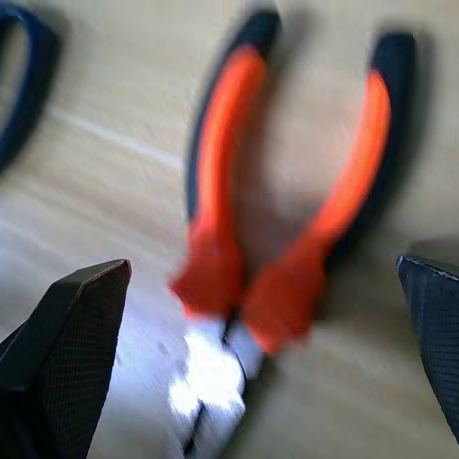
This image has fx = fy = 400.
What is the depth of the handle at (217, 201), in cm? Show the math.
Real size ≈ 8.8 cm
Endpoints: (202, 312), (243, 25)
Apparent size = √((243 − 202)² + (312 − 25)²) = 290 px
Distance = focal length × real size / apparent size = 400 × 8.8 / 290 = 12.1 cm
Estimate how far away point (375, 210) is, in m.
0.110
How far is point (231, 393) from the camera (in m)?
0.117
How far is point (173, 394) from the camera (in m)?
0.123
